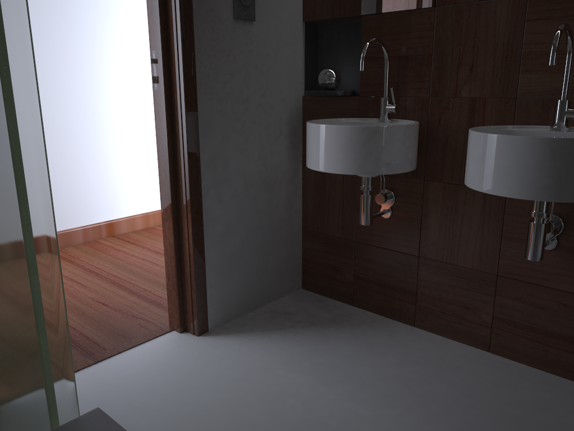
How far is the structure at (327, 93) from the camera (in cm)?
218.2
